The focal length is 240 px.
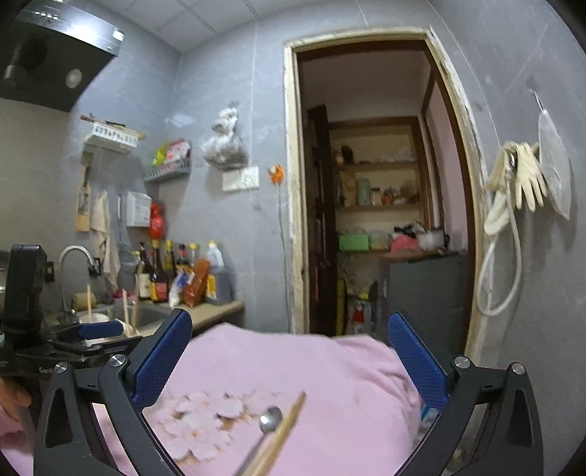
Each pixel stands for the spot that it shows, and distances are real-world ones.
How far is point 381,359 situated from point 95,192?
118.1 cm

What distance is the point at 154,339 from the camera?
0.262ft

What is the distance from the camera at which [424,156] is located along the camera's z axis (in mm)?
1764

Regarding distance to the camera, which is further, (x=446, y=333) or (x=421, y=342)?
(x=446, y=333)

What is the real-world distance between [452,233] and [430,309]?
0.706 m

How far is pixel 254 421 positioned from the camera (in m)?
0.257

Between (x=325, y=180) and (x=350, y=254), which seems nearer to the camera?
(x=325, y=180)

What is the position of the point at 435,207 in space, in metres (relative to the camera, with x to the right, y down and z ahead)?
(1.202, -0.259, 1.717)

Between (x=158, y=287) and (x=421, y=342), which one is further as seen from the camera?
(x=158, y=287)

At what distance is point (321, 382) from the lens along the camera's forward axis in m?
0.351

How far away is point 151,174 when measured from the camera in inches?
39.57

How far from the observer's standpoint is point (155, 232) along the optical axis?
102.9 cm

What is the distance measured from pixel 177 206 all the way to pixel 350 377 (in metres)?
1.074

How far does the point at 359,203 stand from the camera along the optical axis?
80.64 inches

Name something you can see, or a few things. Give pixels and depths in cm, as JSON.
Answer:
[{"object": "chopsticks", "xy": [278, 439], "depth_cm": 21.8}]

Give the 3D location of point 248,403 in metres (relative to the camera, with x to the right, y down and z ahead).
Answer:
(-0.068, 0.258, 0.298)

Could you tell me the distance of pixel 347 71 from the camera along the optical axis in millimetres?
1569

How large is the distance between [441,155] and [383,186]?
682 mm
